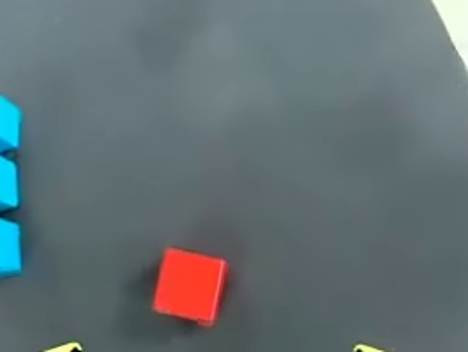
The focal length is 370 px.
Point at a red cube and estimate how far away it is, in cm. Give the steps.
Position in the image: (191, 278)
Opposite edges: (182, 318), (197, 254)
Apparent span = √((197 − 182)² + (318 − 254)²) = 66 px
Actual span ≈ 3.2 cm
Distance = focal length × actual span ÷ apparent span = 370 × 3.2 ÷ 66 = 17.9 cm
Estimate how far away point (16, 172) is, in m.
0.228
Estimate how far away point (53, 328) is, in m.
0.206
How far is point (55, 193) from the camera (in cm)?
22.2
